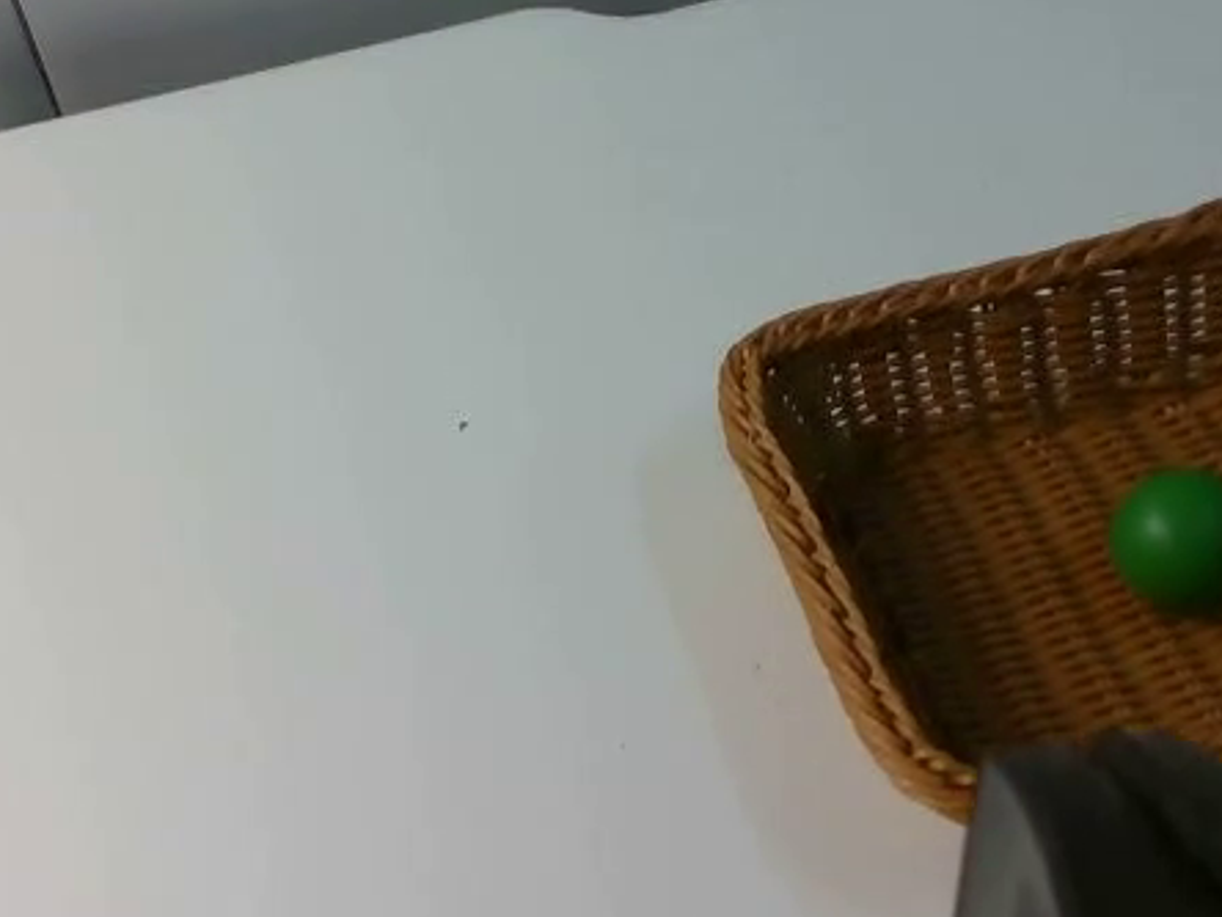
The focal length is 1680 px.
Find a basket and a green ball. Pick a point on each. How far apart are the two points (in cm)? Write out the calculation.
Basket: at (939, 439), depth ≈ 60.5 cm
Green ball: at (1184, 530), depth ≈ 52.6 cm
Gap across the image ≈ 5.8 cm
Depth gap = 60.5 − 52.6 = 7.9 cm
Distance = √(gap across the image² + depth gap²) = √(5.8² + 7.9²) = 9.8 cm
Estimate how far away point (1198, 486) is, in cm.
53.3
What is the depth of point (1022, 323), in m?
0.58
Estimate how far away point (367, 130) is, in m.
0.79
